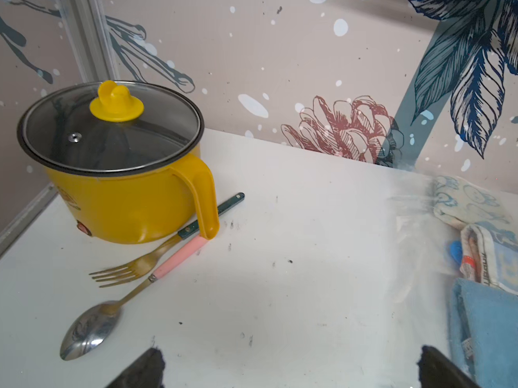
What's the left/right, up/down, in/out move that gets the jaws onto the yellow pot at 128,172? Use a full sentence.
Your fingertips get to the yellow pot if you move the hand 149 mm left, 8 mm up and 169 mm forward.

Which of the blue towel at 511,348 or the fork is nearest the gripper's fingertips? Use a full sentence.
The jaws are nearer to one of the blue towel at 511,348 and the fork, namely the fork.

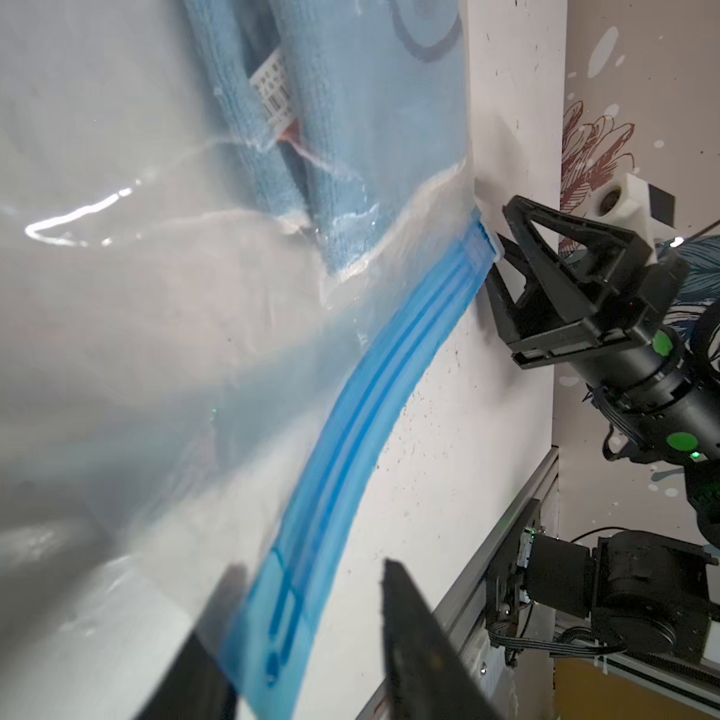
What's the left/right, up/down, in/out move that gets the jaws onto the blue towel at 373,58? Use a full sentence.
Your fingertips get to the blue towel at 373,58 if you move the hand 21 mm right, 111 mm up and 112 mm forward.

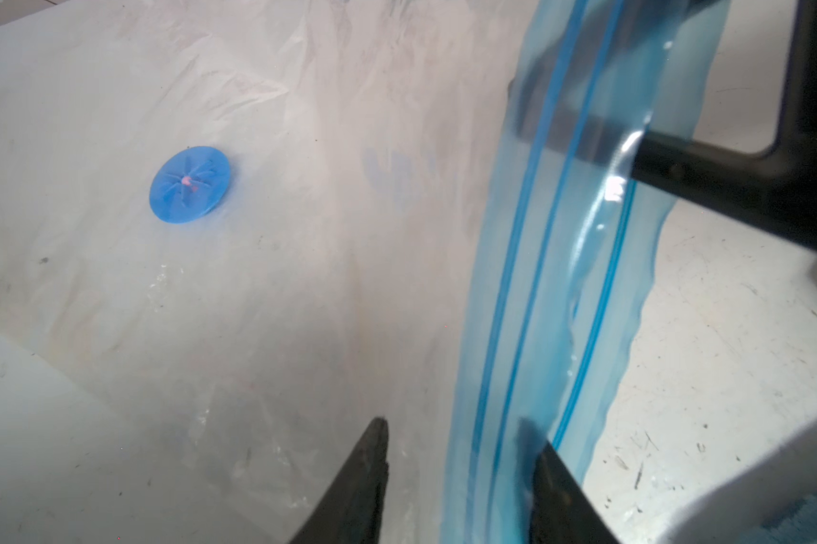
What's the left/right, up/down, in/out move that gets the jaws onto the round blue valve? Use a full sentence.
Your fingertips get to the round blue valve if you move the hand 175 mm left, 31 mm up and 157 mm forward.

